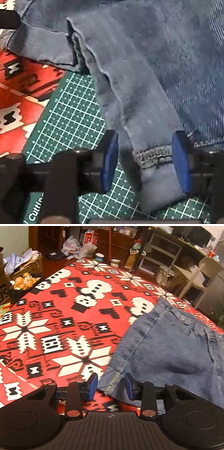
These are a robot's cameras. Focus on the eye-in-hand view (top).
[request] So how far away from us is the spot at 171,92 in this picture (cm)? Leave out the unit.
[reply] 19.7
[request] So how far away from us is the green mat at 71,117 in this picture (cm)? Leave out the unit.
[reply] 23.2
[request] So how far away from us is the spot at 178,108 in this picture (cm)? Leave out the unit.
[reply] 19.1
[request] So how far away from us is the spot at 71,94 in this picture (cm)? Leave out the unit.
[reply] 24.0
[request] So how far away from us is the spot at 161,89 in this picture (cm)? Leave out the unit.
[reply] 19.0
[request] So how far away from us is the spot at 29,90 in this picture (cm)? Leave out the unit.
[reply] 26.6
